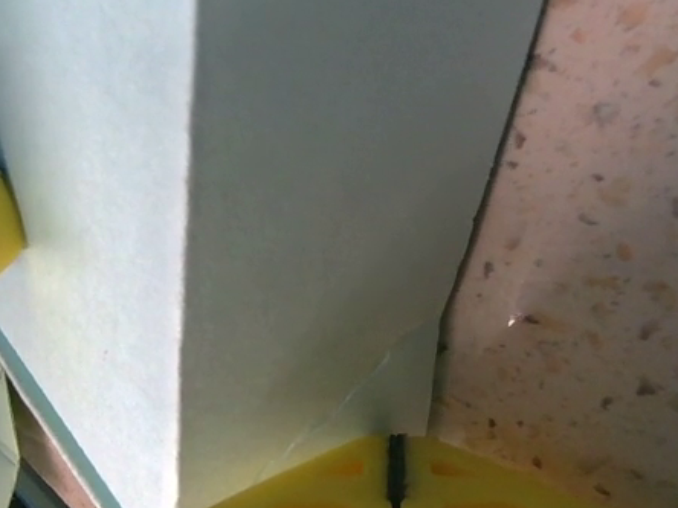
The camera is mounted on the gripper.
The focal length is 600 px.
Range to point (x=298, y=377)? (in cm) about 7.6 cm
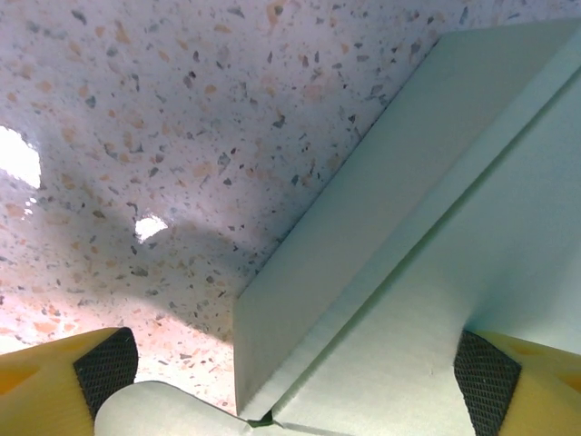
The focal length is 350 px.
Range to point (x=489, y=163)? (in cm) about 6.5 cm
